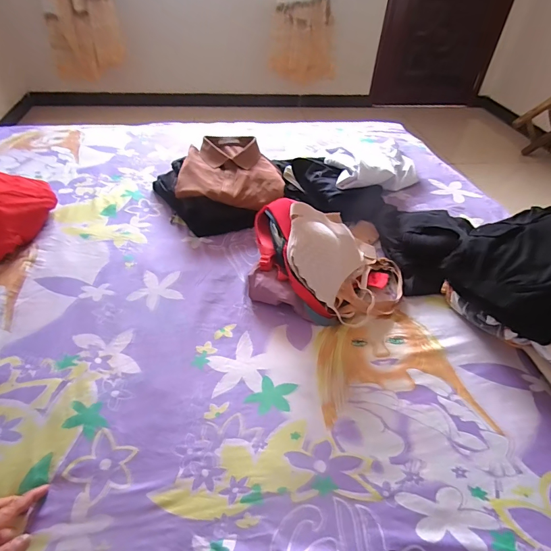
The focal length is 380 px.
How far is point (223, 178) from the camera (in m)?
0.915
